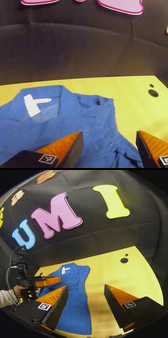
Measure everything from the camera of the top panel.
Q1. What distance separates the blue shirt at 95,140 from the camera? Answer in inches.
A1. I'd say 9.7in.

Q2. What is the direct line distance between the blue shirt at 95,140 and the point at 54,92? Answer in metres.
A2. Just about 0.209m.

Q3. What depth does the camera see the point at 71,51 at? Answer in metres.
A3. Its depth is about 0.353m.

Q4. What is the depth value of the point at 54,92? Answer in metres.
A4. The depth is 0.367m.

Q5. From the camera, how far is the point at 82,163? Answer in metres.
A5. The depth is 0.200m.

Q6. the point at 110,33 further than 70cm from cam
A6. no

